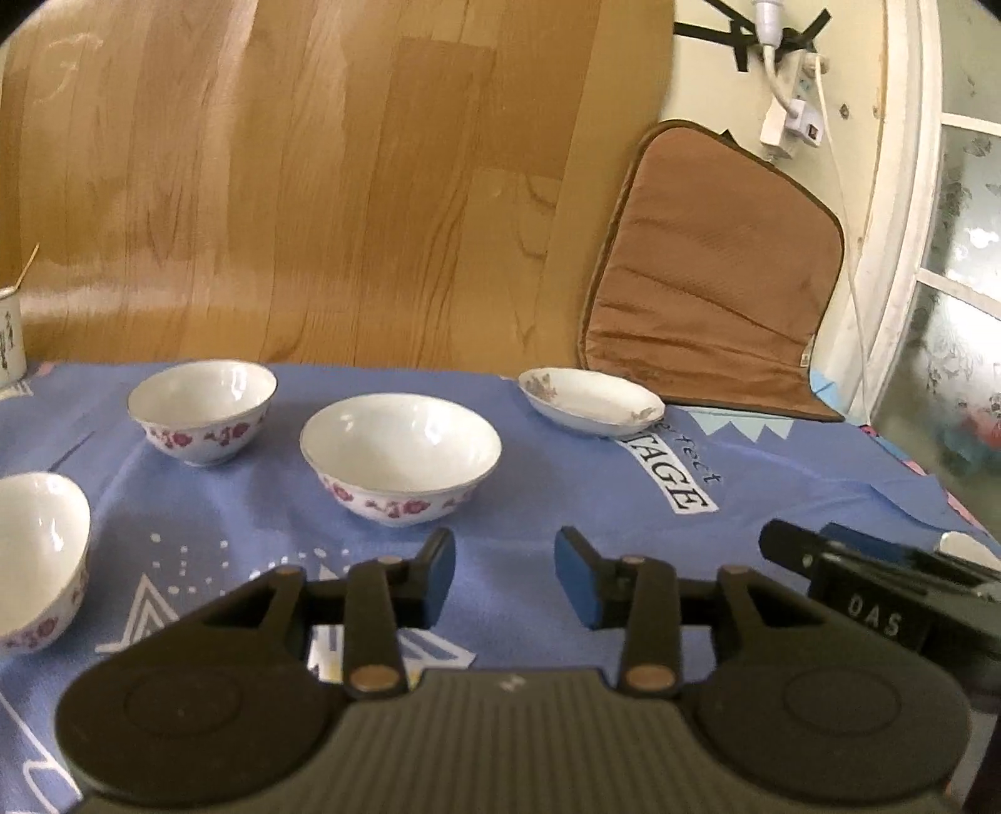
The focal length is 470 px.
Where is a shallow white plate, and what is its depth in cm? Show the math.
Position in the image: (592, 401)
Opposite edges: (517, 385), (662, 419)
Size in the image = √((662 − 517)² + (419 − 385)²) = 149 px
Real size ≈ 11.3 cm
Distance = focal length × real size / size in the image = 470 × 11.3 / 149 = 35.6 cm
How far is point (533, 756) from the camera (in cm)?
4.4
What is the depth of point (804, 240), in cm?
48.3
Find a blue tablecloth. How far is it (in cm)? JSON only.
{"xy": [564, 501], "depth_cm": 25.0}
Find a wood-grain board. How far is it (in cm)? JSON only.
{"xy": [313, 188], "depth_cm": 36.0}
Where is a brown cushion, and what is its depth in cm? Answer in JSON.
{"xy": [714, 282], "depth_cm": 48.3}
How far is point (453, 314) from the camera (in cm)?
44.7
